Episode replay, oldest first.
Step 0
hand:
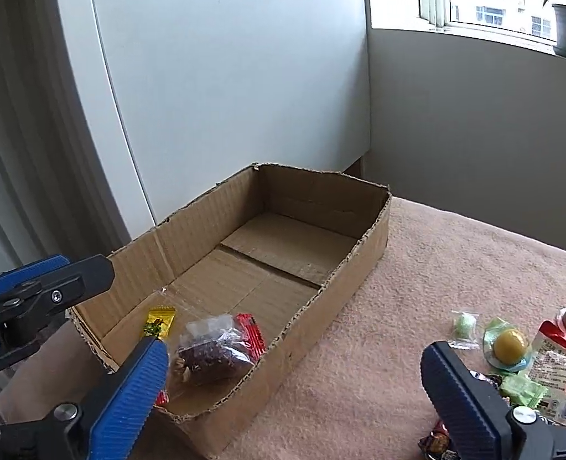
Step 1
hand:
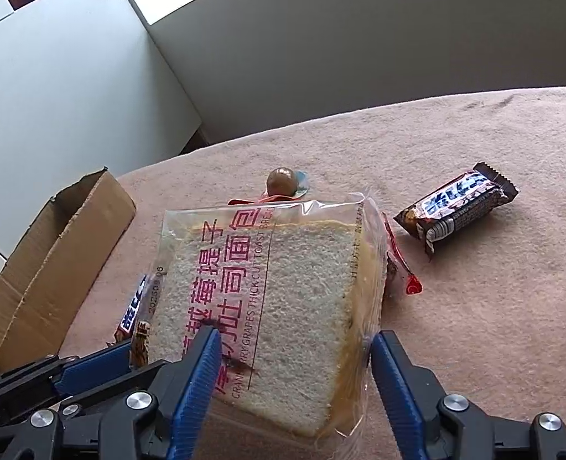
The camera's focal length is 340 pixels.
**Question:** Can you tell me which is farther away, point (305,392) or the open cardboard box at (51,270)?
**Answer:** The open cardboard box at (51,270)

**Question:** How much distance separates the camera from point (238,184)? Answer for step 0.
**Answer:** 36.3 centimetres

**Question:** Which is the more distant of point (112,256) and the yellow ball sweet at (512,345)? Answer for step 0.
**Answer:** Point (112,256)

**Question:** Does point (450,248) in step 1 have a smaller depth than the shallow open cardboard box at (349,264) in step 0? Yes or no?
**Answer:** Yes

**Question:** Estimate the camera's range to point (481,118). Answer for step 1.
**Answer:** 24.7 centimetres

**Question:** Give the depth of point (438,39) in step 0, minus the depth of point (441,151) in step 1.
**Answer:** 35.7 centimetres

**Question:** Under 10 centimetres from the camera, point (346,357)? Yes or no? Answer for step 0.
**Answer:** No

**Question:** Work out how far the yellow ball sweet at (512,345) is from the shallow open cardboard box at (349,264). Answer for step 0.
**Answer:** 14.0 centimetres

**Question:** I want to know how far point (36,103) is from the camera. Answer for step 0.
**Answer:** 31.9 centimetres

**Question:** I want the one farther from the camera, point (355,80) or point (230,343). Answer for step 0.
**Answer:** Point (355,80)

